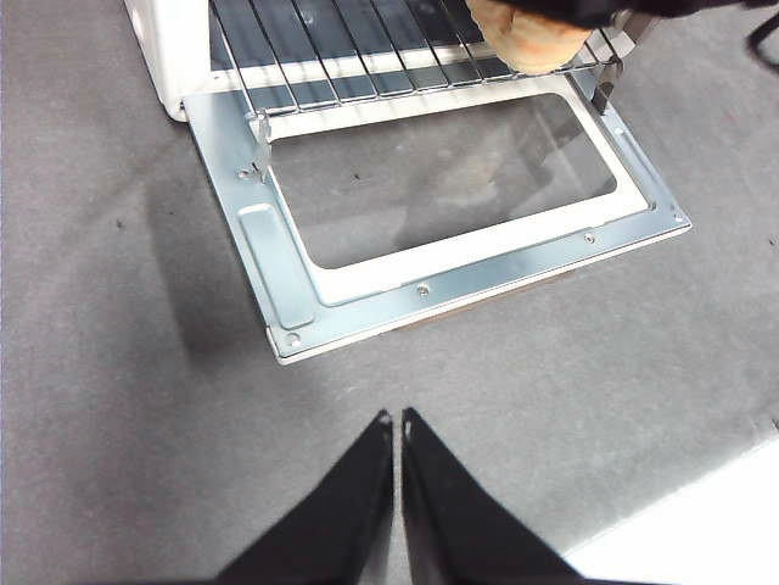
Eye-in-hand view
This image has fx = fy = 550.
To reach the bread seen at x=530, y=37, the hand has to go right.
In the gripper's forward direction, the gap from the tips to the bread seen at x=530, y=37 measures 8 inches.
